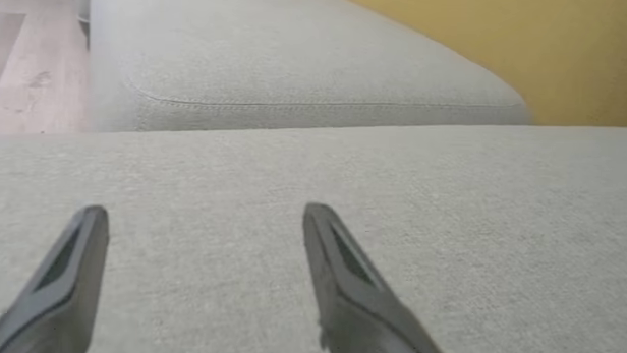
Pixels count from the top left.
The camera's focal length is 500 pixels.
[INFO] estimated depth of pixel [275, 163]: 0.325 m
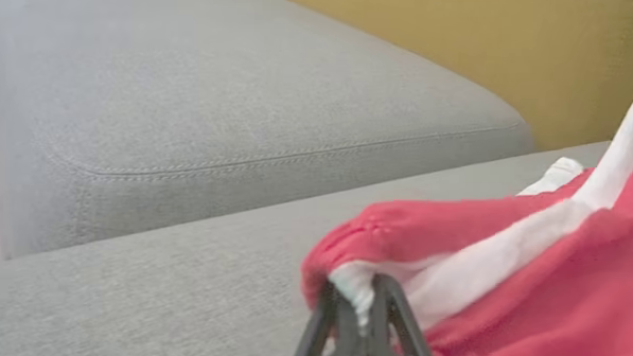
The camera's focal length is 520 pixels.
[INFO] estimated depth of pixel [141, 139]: 0.439 m
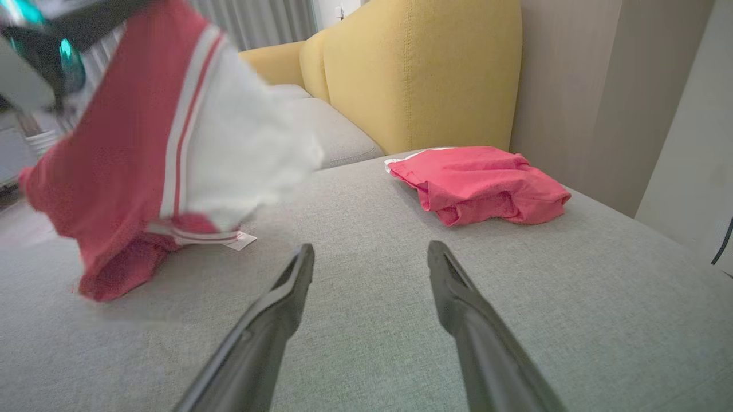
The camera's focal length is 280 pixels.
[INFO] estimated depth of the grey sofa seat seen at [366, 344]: 0.206 m
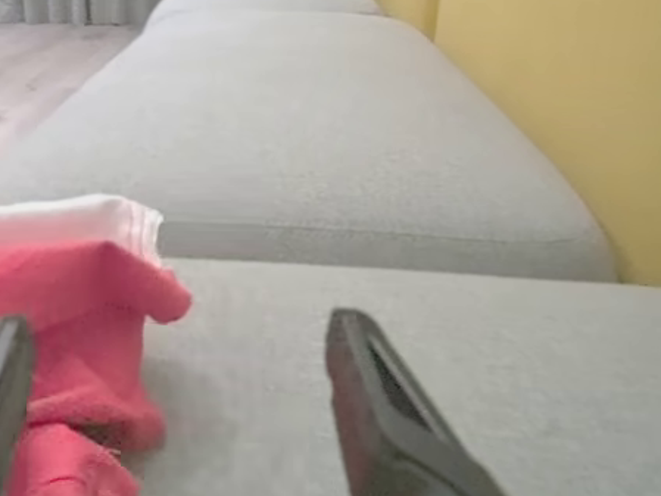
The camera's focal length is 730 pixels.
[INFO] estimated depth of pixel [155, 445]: 0.256 m
